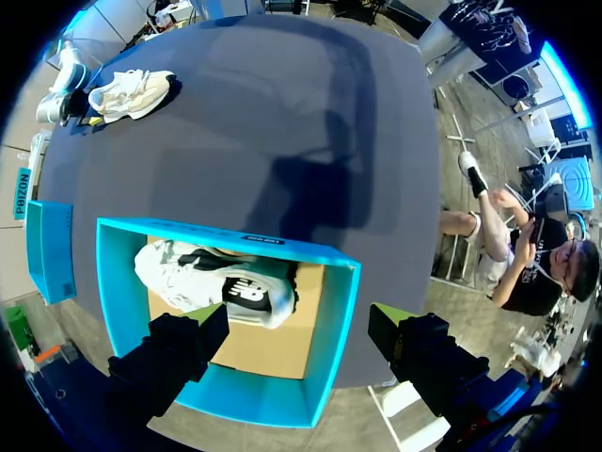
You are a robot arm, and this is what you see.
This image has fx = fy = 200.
> Work out how far the spot at (312, 157) is from the camera's viewpoint. Don't use digits.
thirteen inches
> between the spot at (149, 170) and the spot at (442, 100) which is further from camera
the spot at (442, 100)
> the camera and the spot at (280, 160) more than 20 inches apart? Reply YES or NO.
NO
> I'm trying to figure out if the spot at (191, 271) or the spot at (328, 243) is closer to the camera. Which?
the spot at (191, 271)
